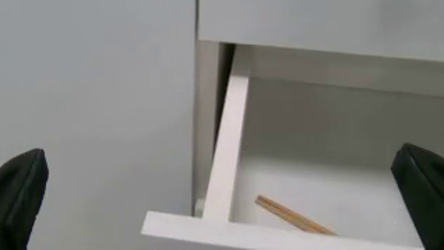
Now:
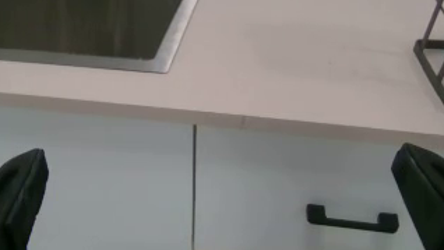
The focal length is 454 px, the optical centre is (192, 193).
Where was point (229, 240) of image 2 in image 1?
[251, 7]
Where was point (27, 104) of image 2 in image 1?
out of view
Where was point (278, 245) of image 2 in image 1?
[329, 9]
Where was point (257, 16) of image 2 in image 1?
out of view
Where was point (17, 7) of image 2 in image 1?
out of view
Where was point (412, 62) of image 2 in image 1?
out of view
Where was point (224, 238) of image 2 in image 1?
[242, 2]
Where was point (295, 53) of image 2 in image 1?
out of view
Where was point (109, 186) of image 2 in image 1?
out of view
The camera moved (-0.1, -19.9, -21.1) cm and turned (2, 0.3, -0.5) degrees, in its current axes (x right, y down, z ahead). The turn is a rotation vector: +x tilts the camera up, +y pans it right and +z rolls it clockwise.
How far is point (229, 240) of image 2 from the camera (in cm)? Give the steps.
Match in image 1: (251, 7)
Lens distortion: small
Corrected for the turn = (251, 7) rotated by (-2, -0.3, 0.5) degrees = (249, 26)
Disparity in y = 26 − 240 = -214 px
Pixels from centre = 26 − 193 = -167 px
Depth = (focal length × move down − pixels from centre × move ahead) / disparity = (454 × (-19.9) − (-167) × (-21.1)) / (-214) = (-9034.6 − 3523.7) / (-214) = -12558.3 / (-214) = 58.7 cm
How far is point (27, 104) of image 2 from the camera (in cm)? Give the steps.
Match in image 1: out of view, so can't triangulate
Depth by eye ≈ 46.8 cm
